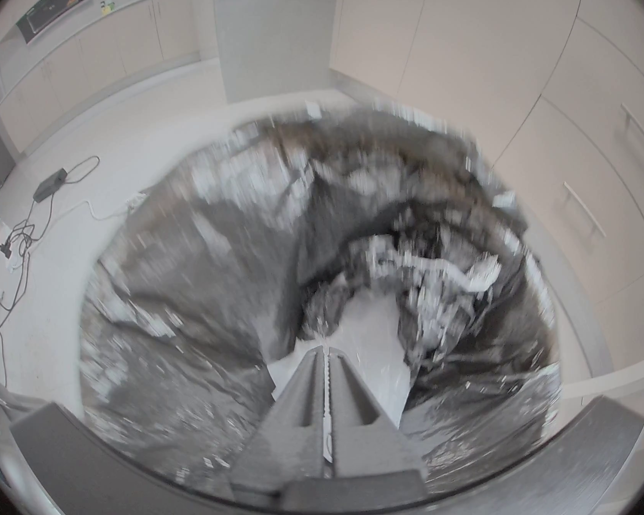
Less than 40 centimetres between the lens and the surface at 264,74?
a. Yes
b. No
b.
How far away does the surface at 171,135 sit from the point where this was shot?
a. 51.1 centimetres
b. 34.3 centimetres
a.
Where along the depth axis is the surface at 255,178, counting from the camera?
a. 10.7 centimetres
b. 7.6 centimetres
b.
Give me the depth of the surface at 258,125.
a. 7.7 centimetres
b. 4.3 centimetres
a.
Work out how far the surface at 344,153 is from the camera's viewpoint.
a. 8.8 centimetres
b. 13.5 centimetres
a.
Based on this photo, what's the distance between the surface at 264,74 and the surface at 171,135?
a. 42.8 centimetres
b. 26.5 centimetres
a.
